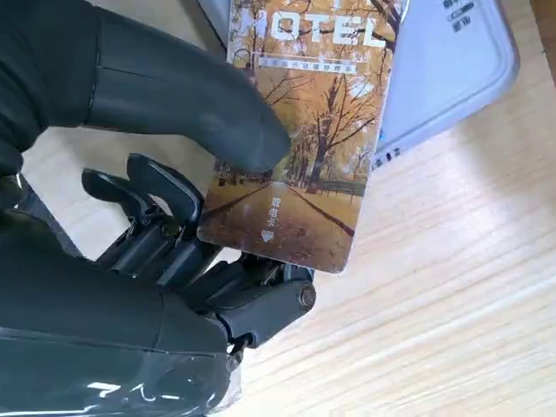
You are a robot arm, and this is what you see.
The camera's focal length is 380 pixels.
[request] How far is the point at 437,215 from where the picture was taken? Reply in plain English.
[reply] Estimated at 217 mm.
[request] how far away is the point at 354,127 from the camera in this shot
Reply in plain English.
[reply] 125 mm from the camera.
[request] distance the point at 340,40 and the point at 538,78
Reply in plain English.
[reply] Just about 131 mm.
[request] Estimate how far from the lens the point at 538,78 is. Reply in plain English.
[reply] 191 mm, roughly.
